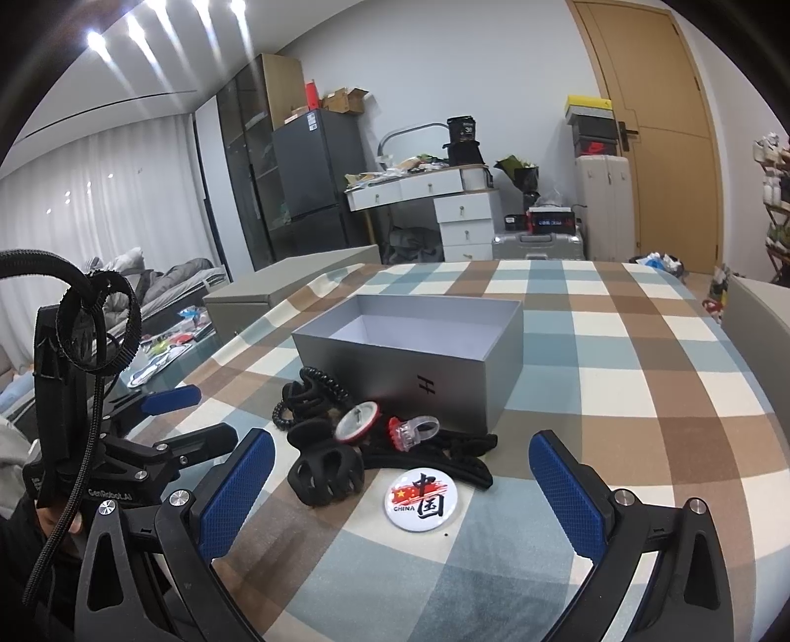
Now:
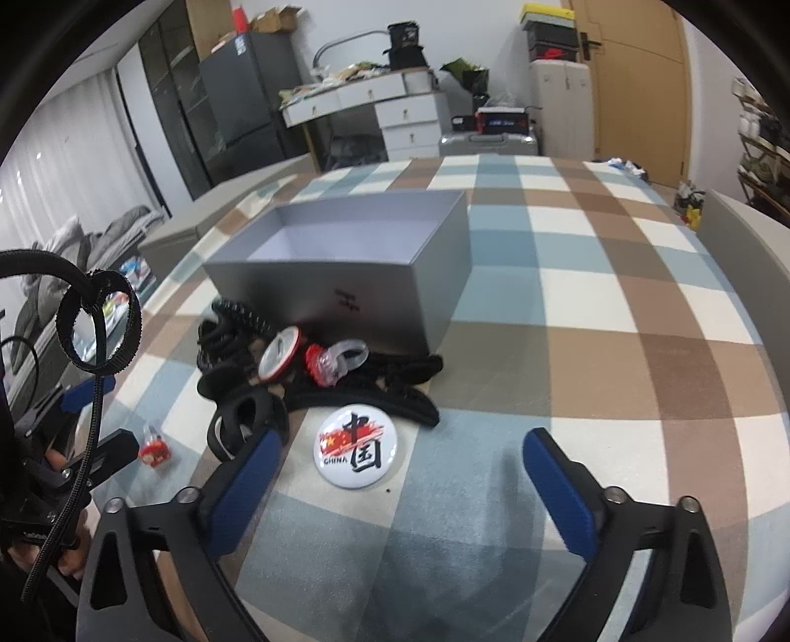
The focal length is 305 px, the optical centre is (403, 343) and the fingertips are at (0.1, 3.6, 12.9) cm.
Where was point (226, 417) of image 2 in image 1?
[313, 463]
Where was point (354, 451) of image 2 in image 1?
[421, 502]
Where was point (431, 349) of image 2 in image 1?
[489, 429]
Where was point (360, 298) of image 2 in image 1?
[437, 383]
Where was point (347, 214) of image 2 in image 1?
[418, 311]
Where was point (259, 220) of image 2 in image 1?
[341, 305]
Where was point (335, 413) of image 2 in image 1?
[406, 472]
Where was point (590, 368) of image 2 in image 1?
[615, 447]
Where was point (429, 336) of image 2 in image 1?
[488, 419]
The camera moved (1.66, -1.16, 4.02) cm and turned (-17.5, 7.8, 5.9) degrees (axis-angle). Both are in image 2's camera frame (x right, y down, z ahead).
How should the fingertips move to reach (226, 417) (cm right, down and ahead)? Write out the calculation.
In image 1: (313, 463)
Lens distortion: too large to triangulate
Depth ~ 13.0 cm
Right of the camera ~ -8.8 cm
Down from the camera ~ 3.6 cm
From the fingertips = (right, down, depth) - fingertips = (-8.8, 3.6, 13.0) - (0.1, 3.6, 12.9) = (-8.9, 0.0, 0.1) cm
Between the fingers? no
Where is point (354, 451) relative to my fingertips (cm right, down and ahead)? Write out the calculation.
In image 1: (421, 502)
Lens distortion: too large to triangulate
Depth ~ 13.4 cm
Right of the camera ~ -2.3 cm
Down from the camera ~ 5.0 cm
From the fingertips = (right, down, depth) - fingertips = (-2.3, 5.0, 13.4) - (0.1, 3.6, 12.9) = (-2.4, 1.4, 0.5) cm
Between the fingers? maybe
